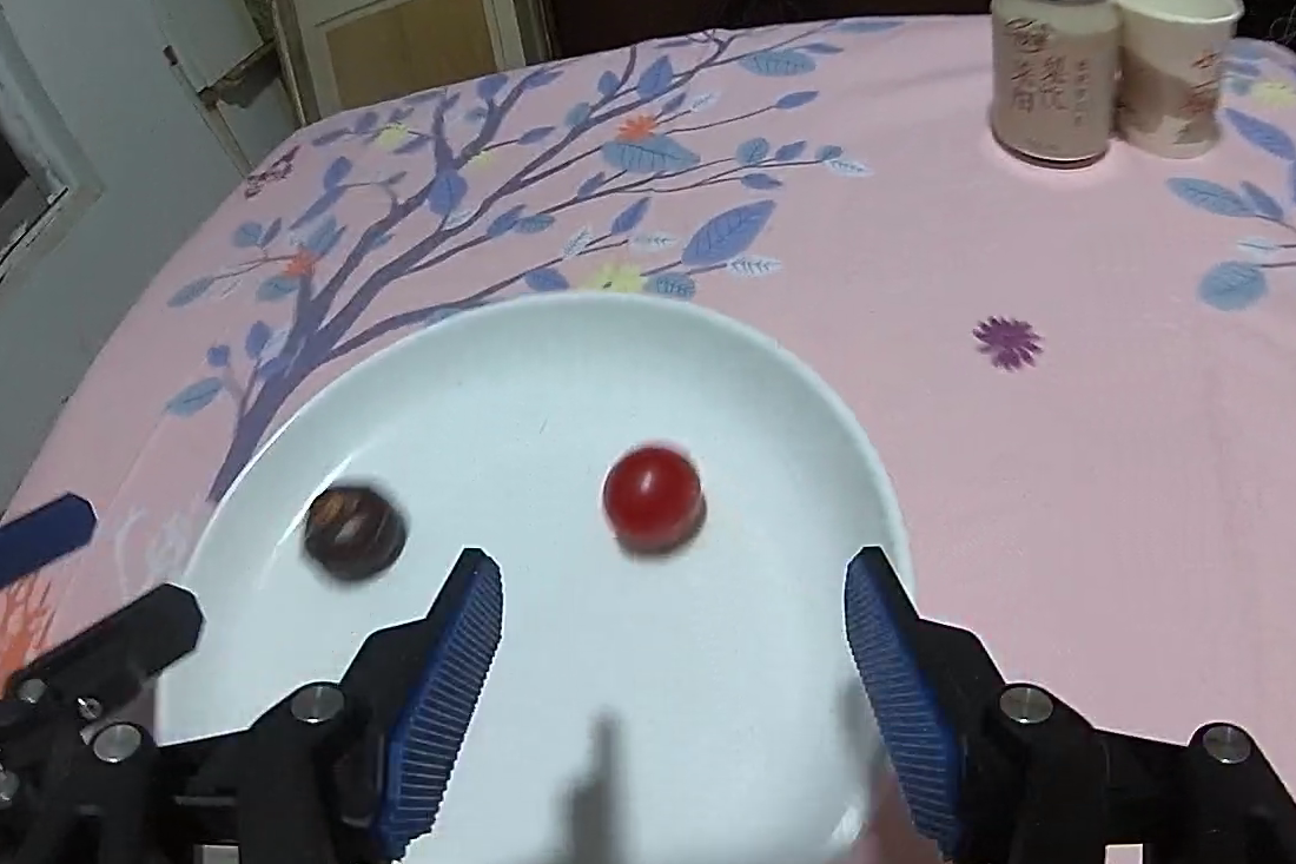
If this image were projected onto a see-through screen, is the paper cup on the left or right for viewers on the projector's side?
right
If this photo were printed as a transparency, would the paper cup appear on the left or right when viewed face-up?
right
